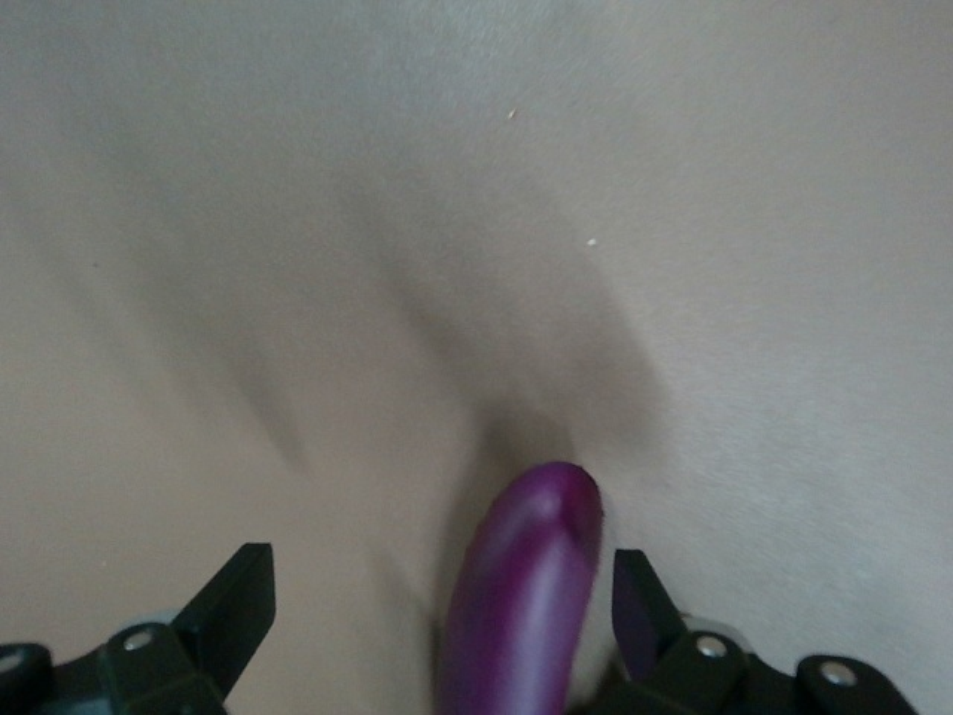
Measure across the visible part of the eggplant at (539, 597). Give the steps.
Actual size: about 3.8 cm
Opposite edges: (457, 578), (585, 608)
Size in the image = sqrt((585 - 457)^2 + (608 - 578)^2) = 131 px
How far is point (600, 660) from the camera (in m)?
0.188
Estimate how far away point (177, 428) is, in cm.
20.1
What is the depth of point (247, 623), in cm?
13.5
